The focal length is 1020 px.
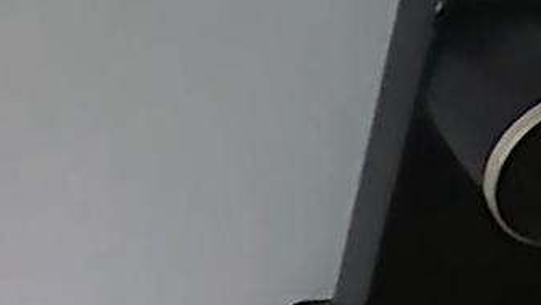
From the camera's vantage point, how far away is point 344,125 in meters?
0.724

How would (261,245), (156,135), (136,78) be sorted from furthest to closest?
(261,245) → (156,135) → (136,78)

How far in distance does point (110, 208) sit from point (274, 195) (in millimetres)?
139

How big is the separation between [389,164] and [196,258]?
0.532 ft

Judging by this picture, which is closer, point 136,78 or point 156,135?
point 136,78

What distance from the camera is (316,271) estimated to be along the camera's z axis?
2.724ft

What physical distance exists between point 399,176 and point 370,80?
74 mm

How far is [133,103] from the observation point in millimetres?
552

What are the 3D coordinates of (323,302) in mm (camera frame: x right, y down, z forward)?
(41, 120, 829)

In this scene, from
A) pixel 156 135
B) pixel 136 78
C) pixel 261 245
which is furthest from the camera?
pixel 261 245

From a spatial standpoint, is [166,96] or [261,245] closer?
[166,96]

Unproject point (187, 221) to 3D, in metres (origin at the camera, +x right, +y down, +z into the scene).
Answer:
(-0.057, 0.047, 0.703)

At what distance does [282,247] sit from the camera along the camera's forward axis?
0.786 m

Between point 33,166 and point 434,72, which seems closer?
point 33,166

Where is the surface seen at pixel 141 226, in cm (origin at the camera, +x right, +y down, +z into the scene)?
(-8.5, 4.9, 67.6)

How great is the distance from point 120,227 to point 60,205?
2.66 inches

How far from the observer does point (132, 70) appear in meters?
0.520

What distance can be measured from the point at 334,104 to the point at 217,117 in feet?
0.351

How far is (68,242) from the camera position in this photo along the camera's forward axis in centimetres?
64.9

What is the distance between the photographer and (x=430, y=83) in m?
0.620

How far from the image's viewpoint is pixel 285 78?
0.649 meters

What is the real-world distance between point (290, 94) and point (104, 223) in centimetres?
14.5

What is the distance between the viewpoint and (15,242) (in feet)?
2.039
